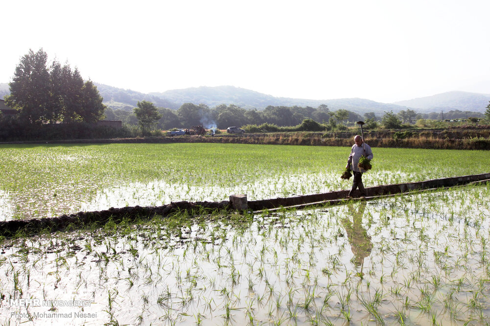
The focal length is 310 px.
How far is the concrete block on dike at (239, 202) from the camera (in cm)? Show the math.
Edge pixels: (229, 200), (247, 200)
Actual size ≈ 33.0 cm
Size in the image = 247 − 229 = 18 px
Distance from the camera = focal length × actual size ÷ size in the image = 310 × 33.0 ÷ 18 = 568.3 cm
